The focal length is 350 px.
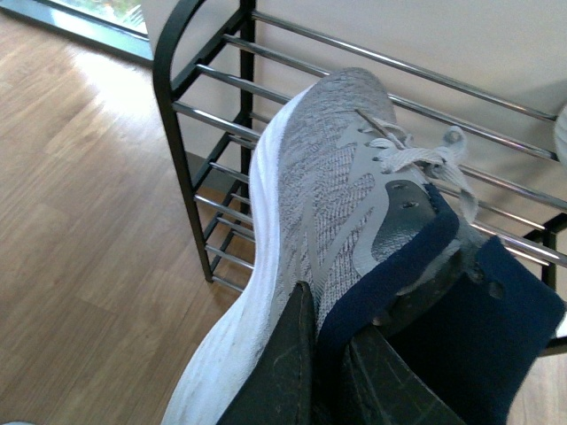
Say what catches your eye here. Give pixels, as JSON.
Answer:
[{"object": "thick white sole", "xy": [265, 197]}]

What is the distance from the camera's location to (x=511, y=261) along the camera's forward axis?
10.4 cm

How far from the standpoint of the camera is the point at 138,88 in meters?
0.962

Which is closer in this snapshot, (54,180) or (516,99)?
(516,99)

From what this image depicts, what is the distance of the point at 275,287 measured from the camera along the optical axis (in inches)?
4.53

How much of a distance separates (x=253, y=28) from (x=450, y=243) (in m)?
0.375

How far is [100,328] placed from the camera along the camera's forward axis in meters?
0.657

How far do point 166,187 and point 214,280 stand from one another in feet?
0.861

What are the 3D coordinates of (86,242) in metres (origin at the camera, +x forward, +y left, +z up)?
(0.738, 0.413, -0.052)

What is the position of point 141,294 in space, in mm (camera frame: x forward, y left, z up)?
(695, 279, -152)

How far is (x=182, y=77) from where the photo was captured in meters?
0.314

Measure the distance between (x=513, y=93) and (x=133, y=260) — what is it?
2.271ft

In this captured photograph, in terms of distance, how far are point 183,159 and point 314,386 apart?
33.2cm

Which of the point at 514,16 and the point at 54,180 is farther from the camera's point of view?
the point at 54,180

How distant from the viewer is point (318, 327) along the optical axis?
8.2 cm

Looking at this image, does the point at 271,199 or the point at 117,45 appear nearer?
the point at 271,199

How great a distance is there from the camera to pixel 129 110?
0.923 m

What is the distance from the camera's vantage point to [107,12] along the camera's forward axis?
101.9cm
